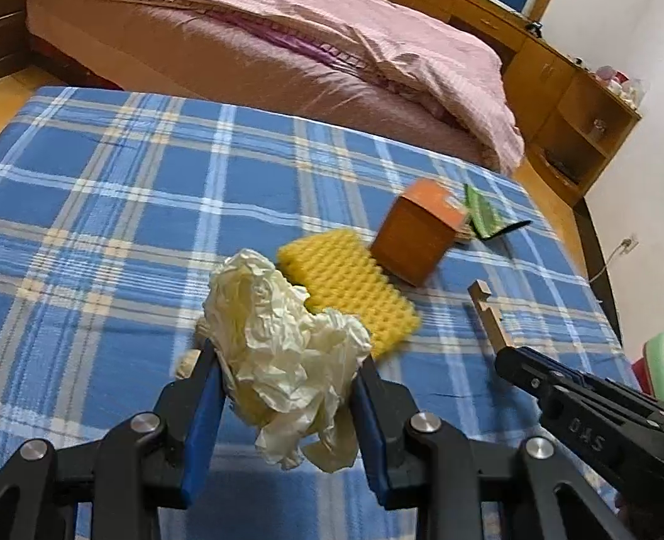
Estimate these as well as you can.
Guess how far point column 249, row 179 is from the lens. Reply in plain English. The camera is separated from point column 249, row 179 by 26.6cm.
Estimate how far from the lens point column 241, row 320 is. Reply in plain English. In this image, the depth of point column 241, row 320 is roughly 10.5cm.
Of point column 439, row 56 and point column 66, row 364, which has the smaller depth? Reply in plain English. In the depth comparison of point column 439, row 56 and point column 66, row 364, the closer one is point column 66, row 364.
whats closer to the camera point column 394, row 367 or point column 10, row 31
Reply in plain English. Between point column 394, row 367 and point column 10, row 31, the lens is nearest to point column 394, row 367.
